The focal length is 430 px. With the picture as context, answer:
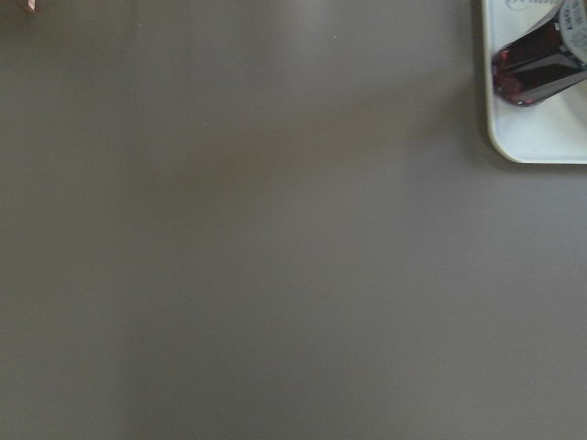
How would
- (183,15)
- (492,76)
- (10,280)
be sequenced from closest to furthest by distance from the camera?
(10,280), (183,15), (492,76)

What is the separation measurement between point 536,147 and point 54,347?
0.47 meters

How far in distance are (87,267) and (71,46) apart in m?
0.19

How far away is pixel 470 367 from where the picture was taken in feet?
1.31

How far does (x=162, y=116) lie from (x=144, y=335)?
188 millimetres

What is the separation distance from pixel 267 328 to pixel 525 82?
1.057 feet

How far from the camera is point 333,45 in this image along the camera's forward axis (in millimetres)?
398

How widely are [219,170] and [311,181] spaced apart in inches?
3.26

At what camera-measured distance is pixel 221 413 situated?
36.6cm

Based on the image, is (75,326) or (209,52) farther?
(209,52)

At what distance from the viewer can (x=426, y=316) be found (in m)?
0.40

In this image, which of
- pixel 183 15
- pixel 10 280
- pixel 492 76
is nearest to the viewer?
pixel 10 280

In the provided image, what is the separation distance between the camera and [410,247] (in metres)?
0.40

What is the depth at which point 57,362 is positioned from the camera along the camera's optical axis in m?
0.35

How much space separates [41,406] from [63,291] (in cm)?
9.5

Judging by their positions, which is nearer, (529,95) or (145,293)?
(145,293)

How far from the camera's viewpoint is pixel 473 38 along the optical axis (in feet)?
1.37

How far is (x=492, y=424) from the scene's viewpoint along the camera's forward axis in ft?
1.30

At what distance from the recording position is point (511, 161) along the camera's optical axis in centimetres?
41.5

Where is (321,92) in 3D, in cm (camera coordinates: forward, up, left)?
(39.4, 12.1, -2.5)

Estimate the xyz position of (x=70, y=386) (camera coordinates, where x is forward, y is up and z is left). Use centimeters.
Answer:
(35.1, -13.5, 18.5)

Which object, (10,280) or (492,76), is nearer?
(10,280)

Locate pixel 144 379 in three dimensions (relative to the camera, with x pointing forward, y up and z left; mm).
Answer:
(359, -133, 126)
